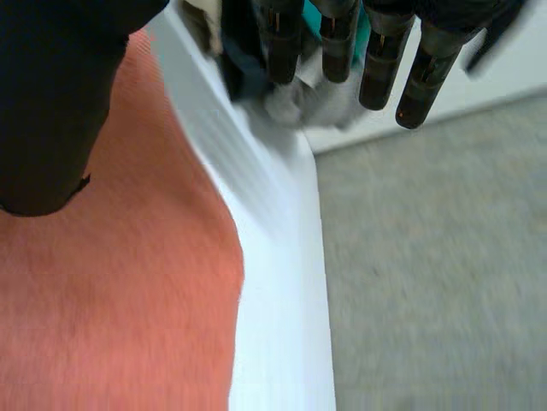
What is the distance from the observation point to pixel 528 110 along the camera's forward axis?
0.742m

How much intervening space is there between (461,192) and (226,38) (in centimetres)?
57.3

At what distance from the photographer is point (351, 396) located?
0.548m

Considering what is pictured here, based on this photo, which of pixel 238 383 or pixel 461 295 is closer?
pixel 238 383

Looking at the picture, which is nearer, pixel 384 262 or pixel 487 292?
pixel 487 292

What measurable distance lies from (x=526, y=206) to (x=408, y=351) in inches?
13.83

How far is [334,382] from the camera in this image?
22.48 inches

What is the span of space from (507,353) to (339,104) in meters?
0.447

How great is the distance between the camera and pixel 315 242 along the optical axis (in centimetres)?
68.4

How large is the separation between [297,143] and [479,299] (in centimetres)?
43.7

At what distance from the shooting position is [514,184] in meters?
0.658

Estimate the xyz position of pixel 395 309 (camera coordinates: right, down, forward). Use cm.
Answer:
(22.5, 19.2, 60.4)

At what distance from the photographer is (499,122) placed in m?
0.757

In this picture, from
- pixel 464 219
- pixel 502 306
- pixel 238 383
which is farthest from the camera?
pixel 464 219

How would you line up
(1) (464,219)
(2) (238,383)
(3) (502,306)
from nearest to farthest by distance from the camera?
(2) (238,383) → (3) (502,306) → (1) (464,219)

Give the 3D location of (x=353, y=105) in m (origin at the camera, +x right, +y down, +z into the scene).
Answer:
(0.110, -0.129, 0.448)

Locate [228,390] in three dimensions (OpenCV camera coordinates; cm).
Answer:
(-3.1, 14.1, 25.1)

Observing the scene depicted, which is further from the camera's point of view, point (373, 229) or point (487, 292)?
point (373, 229)

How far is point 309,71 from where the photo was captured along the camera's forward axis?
40.6 centimetres

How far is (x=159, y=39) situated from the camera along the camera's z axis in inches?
11.31

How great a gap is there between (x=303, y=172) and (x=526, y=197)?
426 mm

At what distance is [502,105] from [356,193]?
1.298 feet

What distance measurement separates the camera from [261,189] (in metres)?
0.439
